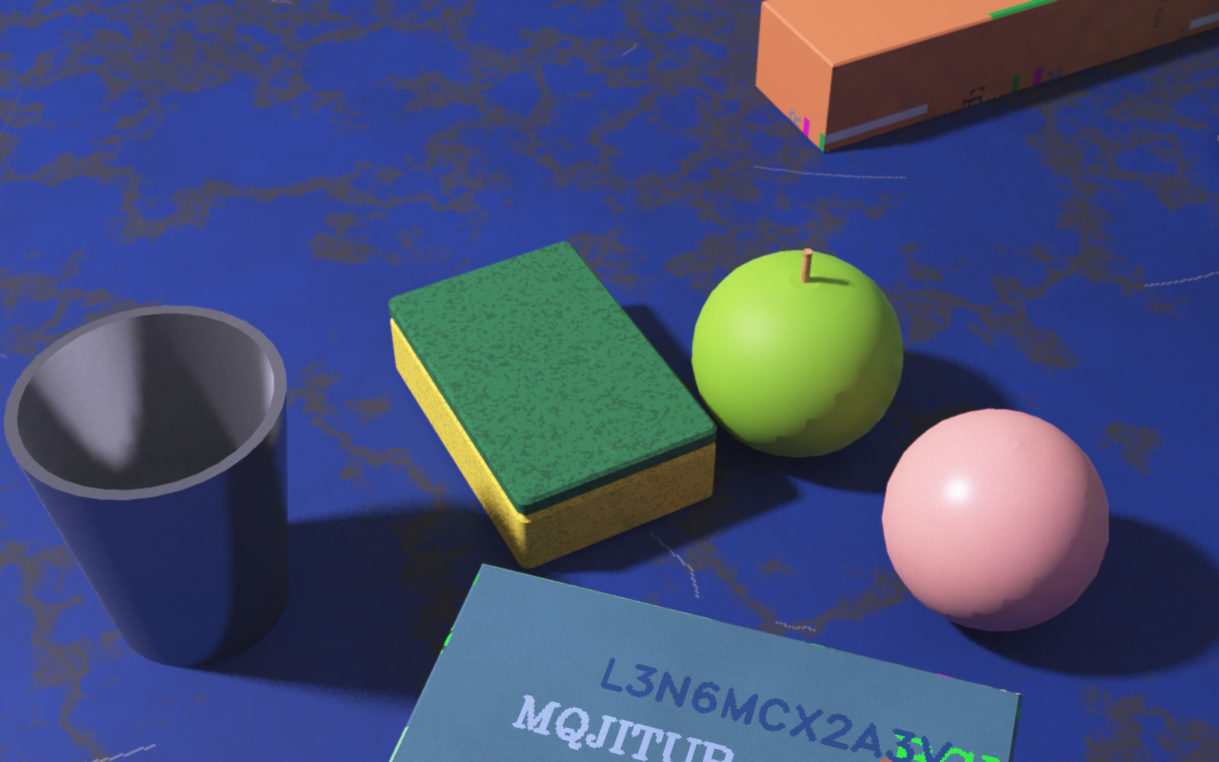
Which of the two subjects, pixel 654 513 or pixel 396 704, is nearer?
pixel 396 704

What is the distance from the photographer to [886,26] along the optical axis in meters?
0.576

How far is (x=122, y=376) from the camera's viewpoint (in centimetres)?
41.6

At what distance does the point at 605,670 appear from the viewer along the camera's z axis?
32.5 cm

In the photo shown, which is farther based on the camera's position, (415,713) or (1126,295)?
(1126,295)

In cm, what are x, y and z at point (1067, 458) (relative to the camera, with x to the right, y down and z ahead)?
(11.3, 1.9, 40.3)

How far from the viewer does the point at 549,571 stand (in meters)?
0.446

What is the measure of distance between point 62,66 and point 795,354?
0.338 meters

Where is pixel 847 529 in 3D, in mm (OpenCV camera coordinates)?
(66, 41, 457)

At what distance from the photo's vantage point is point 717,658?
0.327 meters

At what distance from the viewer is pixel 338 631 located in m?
0.432

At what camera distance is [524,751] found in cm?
31.1

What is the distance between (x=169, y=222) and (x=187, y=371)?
0.152 m

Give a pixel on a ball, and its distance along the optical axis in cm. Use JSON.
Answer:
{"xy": [995, 520], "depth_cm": 39.4}

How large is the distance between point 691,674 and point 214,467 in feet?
0.400

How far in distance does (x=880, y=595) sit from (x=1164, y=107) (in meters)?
0.264

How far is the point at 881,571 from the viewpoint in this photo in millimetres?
446

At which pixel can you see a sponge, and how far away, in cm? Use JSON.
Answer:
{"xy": [551, 402], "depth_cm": 45.2}

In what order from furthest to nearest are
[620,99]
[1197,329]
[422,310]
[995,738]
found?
[620,99] → [1197,329] → [422,310] → [995,738]
